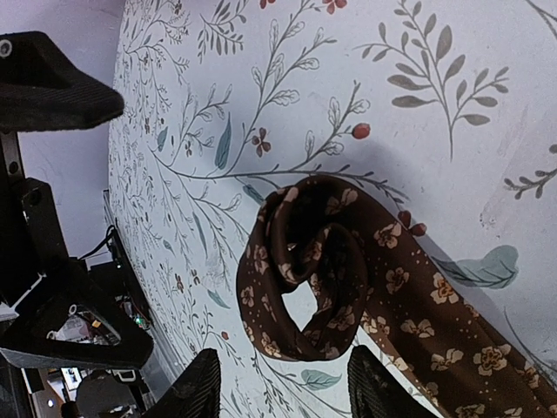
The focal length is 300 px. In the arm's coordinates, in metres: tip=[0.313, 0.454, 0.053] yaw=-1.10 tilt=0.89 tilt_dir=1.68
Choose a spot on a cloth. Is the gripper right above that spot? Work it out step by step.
Cloth: at (324, 234)
Spot straight below the gripper: (283, 358)
Offset right in the picture ≈ 0.001 m
Offset up in the picture ≈ 0.042 m
Picture right, in the arm's axes = (cos(yaw), sin(yaw)) = (cos(-1.10), sin(-1.10)) = (0.454, -0.891)
Picture up, in the arm's axes = (-sin(yaw), cos(yaw)) = (0.891, 0.454)
Move = offset right * picture right + offset up * picture up = 0.001 * (0.454, -0.891) + 0.042 * (0.891, 0.454) = (0.038, 0.018) m
Target = tip + move = (0.313, 0.454) + (0.038, 0.018) = (0.351, 0.472) m
Length of the move = sqrt(0.038^2 + 0.018^2) = 0.042 m
Lined up (within 0.02 m)? 0.042 >= 0.02, so no
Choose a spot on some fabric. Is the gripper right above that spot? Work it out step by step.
Fabric: at (200, 64)
Spot straight below the gripper: (283, 358)
Offset right in the picture ≈ -0.119 m
Offset up in the picture ≈ 0.134 m
Picture right, in the arm's axes = (cos(yaw), sin(yaw)) = (cos(-1.10), sin(-1.10)) = (0.454, -0.891)
Picture up, in the arm's axes = (-sin(yaw), cos(yaw)) = (0.891, 0.454)
Move = offset right * picture right + offset up * picture up = -0.119 * (0.454, -0.891) + 0.134 * (0.891, 0.454) = (0.065, 0.167) m
Target = tip + move = (0.313, 0.454) + (0.065, 0.167) = (0.378, 0.621) m
Length of the move = sqrt(0.065^2 + 0.167^2) = 0.179 m
Lined up (within 0.02 m)? 0.179 >= 0.02, so no
